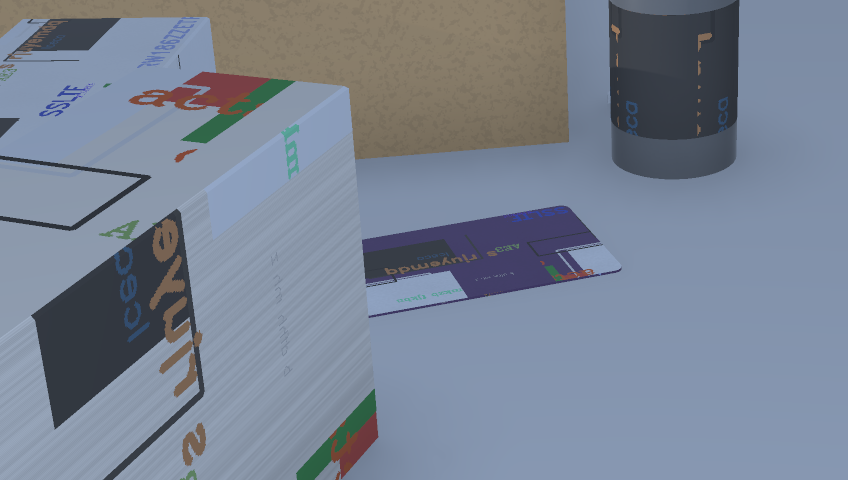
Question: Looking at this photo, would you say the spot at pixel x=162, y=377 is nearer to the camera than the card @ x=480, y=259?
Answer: Yes

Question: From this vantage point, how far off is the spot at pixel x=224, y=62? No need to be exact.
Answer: About 24 inches

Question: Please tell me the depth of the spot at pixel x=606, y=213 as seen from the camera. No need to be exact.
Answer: About 23 inches

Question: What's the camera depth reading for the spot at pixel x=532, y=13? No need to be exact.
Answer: About 24 inches

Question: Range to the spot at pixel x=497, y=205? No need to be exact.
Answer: About 23 inches

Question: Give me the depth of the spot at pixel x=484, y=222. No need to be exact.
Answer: About 23 inches

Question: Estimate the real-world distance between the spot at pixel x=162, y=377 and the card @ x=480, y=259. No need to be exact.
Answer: About 8 inches

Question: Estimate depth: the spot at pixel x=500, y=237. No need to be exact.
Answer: About 22 inches

